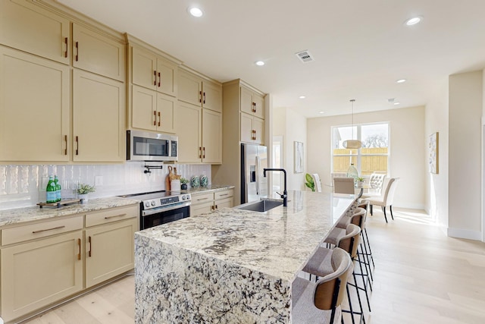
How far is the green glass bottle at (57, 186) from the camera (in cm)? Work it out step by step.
Edge pixels: (56, 175), (59, 201)
True size ≈ 25.3 cm
Size in pixels = sqrt((59 - 56)^2 + (201 - 175)^2) = 26 px
Focal length ≈ 230 px
Depth = focal length * true size / size in pixels = 230 * 25.3 / 26 = 223.8 cm
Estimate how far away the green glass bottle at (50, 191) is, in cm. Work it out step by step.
Edge pixels: (51, 175), (51, 203)
True size ≈ 26.4 cm
Size in pixels = 203 - 175 = 28 px
Depth = focal length * true size / size in pixels = 230 * 26.4 / 28 = 216.9 cm
